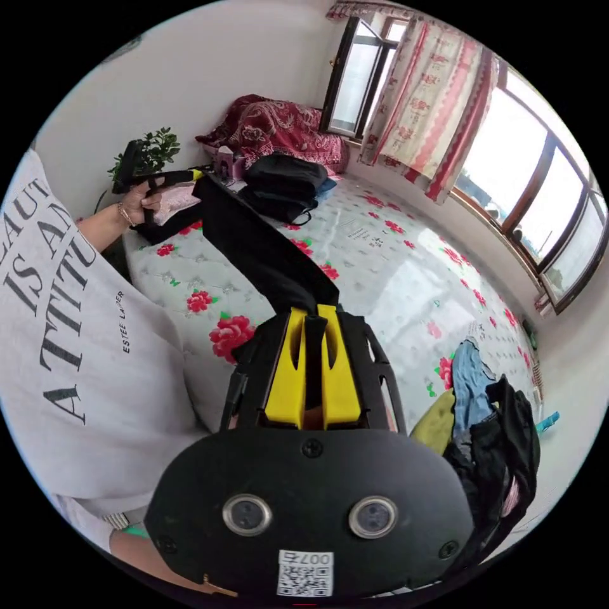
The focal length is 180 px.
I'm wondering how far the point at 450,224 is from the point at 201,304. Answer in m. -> 1.935 m
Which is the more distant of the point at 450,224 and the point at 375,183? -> The point at 375,183.
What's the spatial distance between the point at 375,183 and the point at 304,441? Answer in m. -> It's about 2.076 m.
